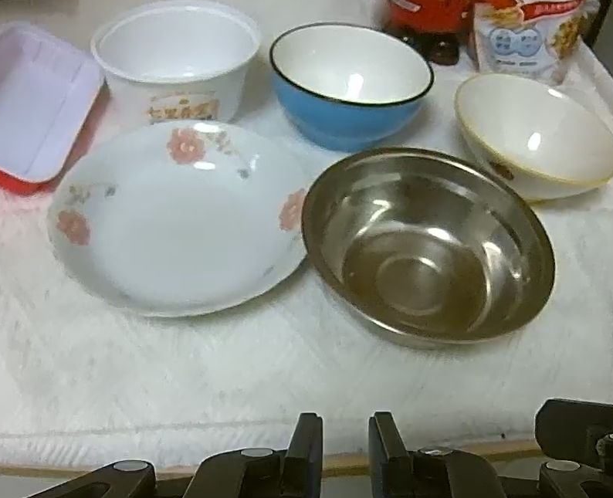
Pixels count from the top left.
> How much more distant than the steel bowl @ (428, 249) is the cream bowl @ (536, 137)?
About 3.5 in
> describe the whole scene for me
Several dishes sit on a white covered surface, including a flowered plate, a shiny metal bowl, a blue bowl with a white inside and a white bowl with a yellow rim. A white plastic tub and a tray are on the left, with a red object and a printed packet at the back right. Black gripper fingers show along the bottom edge, and nothing is held between them.
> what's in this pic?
A robot gripper's view of assorted bowls, a plate and plastic containers on a white cloth-like surface.
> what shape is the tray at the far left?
Rectangular with rounded corners
